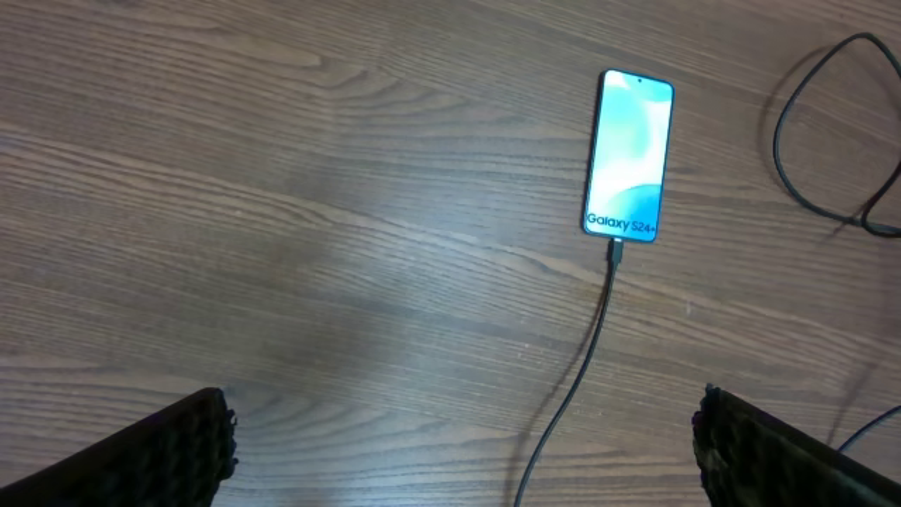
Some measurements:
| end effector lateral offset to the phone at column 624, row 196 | 16 centimeters to the right |
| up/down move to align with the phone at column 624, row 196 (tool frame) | 7 centimeters down |
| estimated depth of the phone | 43 centimeters |
